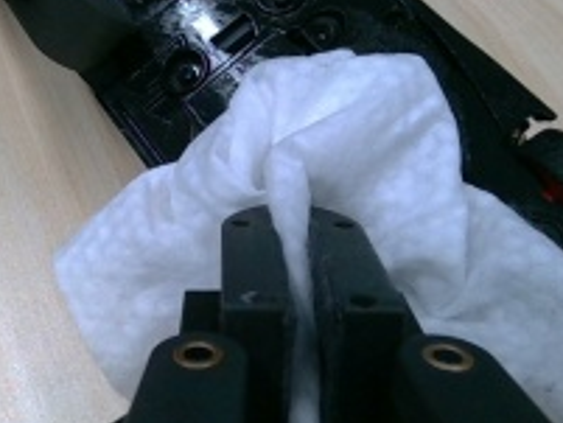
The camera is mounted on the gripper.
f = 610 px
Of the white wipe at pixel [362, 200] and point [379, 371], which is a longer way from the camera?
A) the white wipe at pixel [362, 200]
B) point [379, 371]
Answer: A) the white wipe at pixel [362, 200]
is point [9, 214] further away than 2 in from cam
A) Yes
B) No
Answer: A) Yes
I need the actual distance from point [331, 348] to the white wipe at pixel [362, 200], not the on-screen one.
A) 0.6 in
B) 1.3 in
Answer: B) 1.3 in
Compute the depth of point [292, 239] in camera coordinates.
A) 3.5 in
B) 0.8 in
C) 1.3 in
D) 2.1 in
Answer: A) 3.5 in
